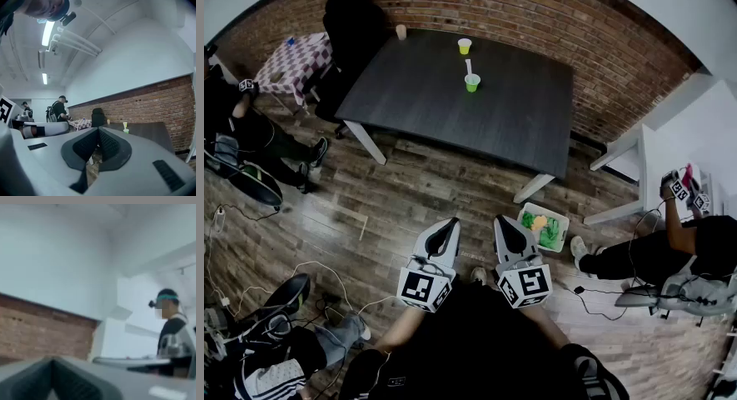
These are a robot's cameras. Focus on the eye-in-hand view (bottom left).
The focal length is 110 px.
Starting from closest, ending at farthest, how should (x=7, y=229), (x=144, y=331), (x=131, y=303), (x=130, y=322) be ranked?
(x=7, y=229)
(x=131, y=303)
(x=130, y=322)
(x=144, y=331)

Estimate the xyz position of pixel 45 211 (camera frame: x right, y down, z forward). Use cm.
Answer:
(-62.3, -132.2, 122.0)

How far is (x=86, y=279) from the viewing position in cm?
149.0

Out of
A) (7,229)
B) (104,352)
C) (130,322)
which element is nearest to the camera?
(7,229)

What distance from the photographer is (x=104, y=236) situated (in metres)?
1.963

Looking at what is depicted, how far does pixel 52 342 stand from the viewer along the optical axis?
3.824 ft

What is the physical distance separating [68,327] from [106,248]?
145.5cm

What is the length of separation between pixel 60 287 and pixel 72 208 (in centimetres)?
141.1

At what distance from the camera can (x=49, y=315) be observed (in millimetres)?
1186

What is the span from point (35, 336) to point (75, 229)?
63.86 inches

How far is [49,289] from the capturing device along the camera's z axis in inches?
43.31

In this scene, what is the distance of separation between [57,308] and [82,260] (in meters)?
0.766

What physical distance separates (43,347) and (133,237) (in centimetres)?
195.2

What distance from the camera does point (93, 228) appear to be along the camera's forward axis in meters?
1.826

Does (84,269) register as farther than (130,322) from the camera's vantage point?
No

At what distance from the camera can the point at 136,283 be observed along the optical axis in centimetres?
229.6

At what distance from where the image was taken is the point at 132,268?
5.119 feet

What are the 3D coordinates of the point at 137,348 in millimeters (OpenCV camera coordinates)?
(837, 921, 2325)

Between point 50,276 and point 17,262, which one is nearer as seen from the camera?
point 17,262

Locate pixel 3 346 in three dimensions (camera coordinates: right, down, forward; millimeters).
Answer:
(-890, 469, 785)

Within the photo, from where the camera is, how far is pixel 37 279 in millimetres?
1026

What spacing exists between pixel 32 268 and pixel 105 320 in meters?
1.131

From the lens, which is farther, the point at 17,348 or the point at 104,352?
the point at 104,352
